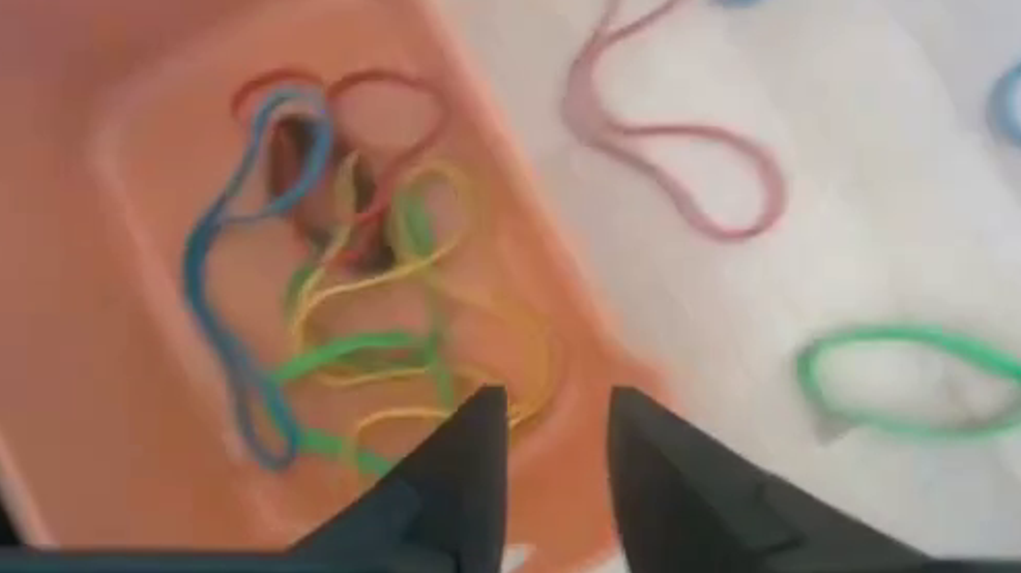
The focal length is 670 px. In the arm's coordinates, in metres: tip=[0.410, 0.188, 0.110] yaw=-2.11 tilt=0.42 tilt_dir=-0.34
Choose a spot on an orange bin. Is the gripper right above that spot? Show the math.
Orange bin: at (42, 137)
Where the gripper would land: (552, 394)
Offset right in the picture ≈ -0.158 m
Offset up in the picture ≈ 0.080 m
Picture right, in the arm's axes = (cos(yaw), sin(yaw)) = (cos(-2.11), sin(-2.11)) = (-0.513, -0.858)
Picture up, in the arm's axes = (-sin(yaw), cos(yaw)) = (0.858, -0.513)
Move = offset right * picture right + offset up * picture up = -0.158 * (-0.513, -0.858) + 0.080 * (0.858, -0.513) = (0.150, 0.095) m
Target = tip + move = (0.410, 0.188) + (0.150, 0.095) = (0.560, 0.283) m
Length of the move = sqrt(0.150^2 + 0.095^2) = 0.178 m
Lined up (within 0.02 m)? 0.178 >= 0.02, so no
